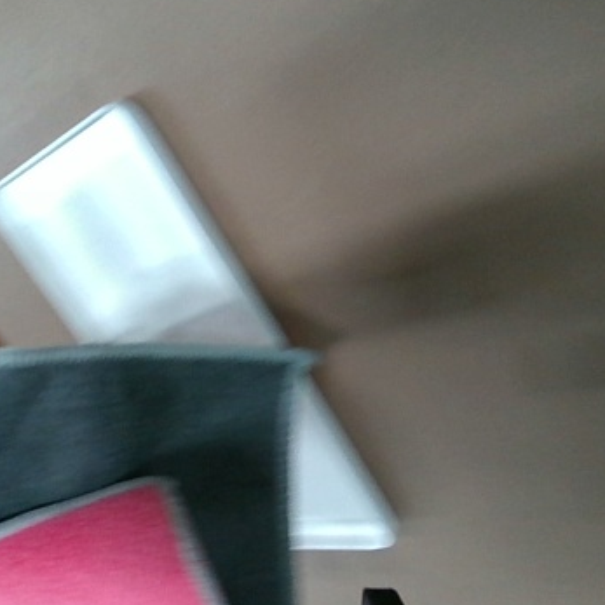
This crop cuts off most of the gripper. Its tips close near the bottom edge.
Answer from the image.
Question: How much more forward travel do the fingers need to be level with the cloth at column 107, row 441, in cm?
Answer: 6.2 centimeters

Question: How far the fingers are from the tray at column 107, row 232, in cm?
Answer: 17.9 centimeters

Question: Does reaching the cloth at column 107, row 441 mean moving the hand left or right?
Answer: left

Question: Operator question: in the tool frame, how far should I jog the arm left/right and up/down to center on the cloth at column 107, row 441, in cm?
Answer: 2.3 centimeters left, then 2.5 centimeters up

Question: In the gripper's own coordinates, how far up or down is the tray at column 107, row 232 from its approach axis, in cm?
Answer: 9.9 centimeters up

